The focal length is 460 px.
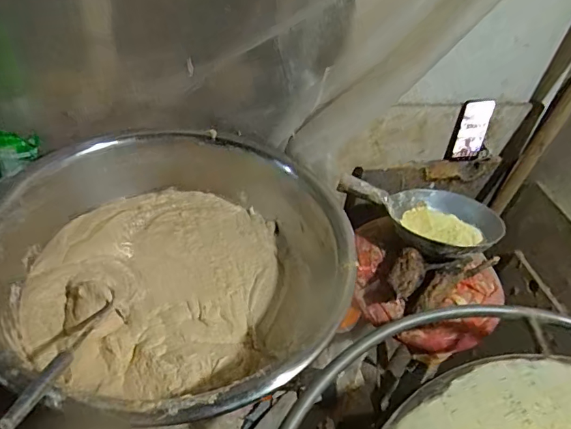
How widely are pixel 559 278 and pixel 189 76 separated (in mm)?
966

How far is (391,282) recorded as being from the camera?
0.81 metres

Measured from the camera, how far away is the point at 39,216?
821mm

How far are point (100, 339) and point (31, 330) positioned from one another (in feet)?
0.34

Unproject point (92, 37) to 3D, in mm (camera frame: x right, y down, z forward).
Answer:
(-363, -331, 860)

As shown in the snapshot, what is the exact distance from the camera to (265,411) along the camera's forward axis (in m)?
0.72

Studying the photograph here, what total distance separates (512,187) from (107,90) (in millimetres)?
976

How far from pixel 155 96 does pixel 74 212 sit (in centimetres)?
28.1

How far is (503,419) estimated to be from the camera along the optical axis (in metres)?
0.55

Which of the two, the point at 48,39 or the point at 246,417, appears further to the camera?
the point at 48,39

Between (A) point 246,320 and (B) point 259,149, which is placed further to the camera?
(B) point 259,149

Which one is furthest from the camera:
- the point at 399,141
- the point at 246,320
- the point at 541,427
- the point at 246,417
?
the point at 399,141

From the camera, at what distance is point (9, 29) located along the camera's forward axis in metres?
0.84

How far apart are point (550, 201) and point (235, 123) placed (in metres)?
0.82

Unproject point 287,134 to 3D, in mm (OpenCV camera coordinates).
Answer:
(4, -164, 944)

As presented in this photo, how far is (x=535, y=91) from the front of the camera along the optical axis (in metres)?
1.12

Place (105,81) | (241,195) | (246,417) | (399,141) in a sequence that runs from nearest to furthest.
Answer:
(246,417) < (105,81) < (241,195) < (399,141)

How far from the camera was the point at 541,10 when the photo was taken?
0.98 metres

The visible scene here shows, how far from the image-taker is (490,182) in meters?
1.22

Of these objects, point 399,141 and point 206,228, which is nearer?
point 206,228

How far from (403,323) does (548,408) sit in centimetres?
20.2

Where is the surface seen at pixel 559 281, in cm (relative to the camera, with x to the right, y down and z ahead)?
(65.4, 16.0, 109.2)

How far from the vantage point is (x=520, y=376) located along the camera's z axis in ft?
1.95
